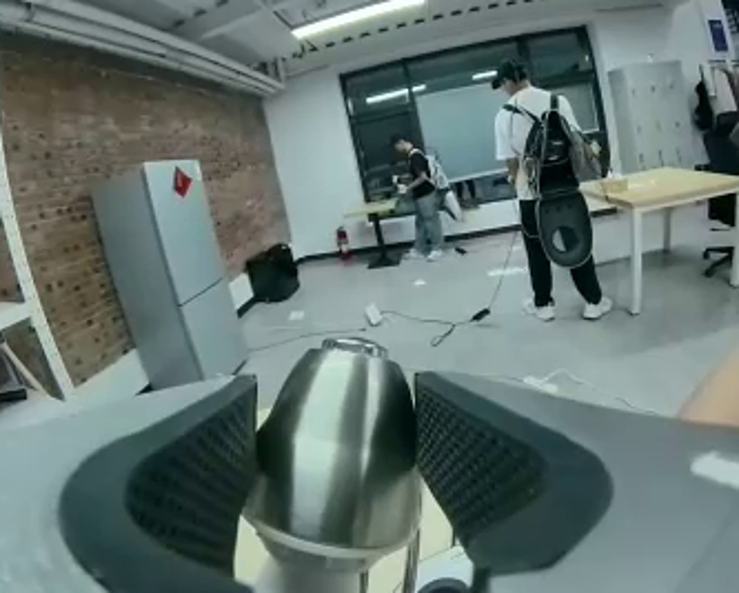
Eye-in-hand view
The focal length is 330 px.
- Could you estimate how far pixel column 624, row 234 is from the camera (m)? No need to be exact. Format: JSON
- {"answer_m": 3.3}
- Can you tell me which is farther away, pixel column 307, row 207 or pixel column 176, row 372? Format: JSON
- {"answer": "pixel column 307, row 207"}
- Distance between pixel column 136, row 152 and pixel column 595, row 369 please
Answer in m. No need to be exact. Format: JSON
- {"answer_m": 3.3}
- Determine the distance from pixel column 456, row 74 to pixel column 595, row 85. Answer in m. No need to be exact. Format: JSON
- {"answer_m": 2.0}
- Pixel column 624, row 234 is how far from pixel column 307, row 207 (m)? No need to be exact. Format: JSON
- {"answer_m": 4.0}
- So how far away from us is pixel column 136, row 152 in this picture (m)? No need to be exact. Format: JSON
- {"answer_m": 2.0}
